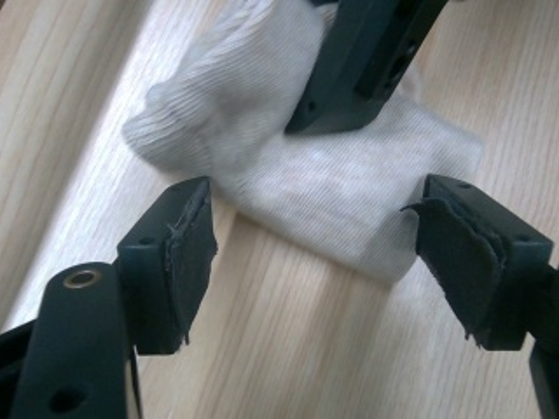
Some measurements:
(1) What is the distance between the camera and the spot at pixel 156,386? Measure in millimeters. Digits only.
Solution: 110
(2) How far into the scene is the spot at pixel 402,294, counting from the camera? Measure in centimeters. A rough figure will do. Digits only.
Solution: 12
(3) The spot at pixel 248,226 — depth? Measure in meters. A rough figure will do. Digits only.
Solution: 0.12
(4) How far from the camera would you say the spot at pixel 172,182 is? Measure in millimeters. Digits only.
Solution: 119
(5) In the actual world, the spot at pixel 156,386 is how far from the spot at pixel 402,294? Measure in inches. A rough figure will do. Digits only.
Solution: 3
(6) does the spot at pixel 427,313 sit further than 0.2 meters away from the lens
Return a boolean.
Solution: false
